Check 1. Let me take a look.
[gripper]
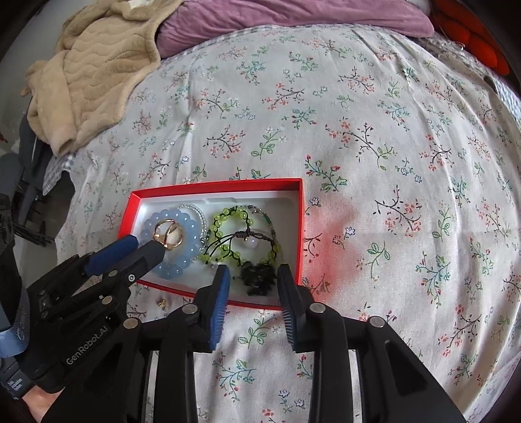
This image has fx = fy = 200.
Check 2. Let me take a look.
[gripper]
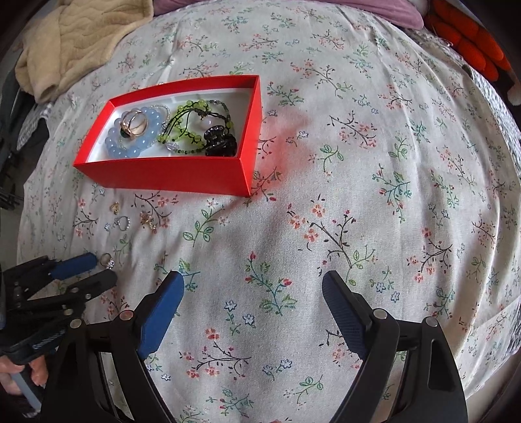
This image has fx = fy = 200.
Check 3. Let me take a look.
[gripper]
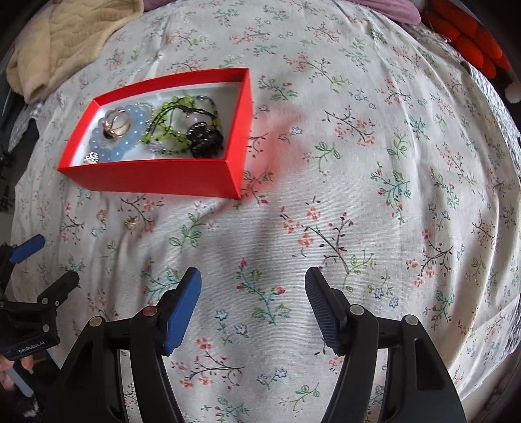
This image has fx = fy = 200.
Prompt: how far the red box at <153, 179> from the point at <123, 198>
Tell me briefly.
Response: I'd say 68 millimeters.

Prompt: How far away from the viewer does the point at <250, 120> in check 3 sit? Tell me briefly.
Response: Depth: 189 millimeters.

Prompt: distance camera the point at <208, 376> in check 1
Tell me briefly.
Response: Approximately 175 millimeters.

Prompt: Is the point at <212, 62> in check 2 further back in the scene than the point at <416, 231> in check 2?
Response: yes

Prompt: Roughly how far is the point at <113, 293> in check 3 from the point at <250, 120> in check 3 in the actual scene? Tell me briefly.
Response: Looks like 231 millimeters.

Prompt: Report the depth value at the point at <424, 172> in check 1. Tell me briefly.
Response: Around 179 millimeters.

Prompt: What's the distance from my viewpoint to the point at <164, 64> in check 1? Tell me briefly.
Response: Depth: 398 millimeters.

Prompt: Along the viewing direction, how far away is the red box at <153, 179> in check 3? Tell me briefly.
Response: Roughly 149 millimeters from the viewpoint.

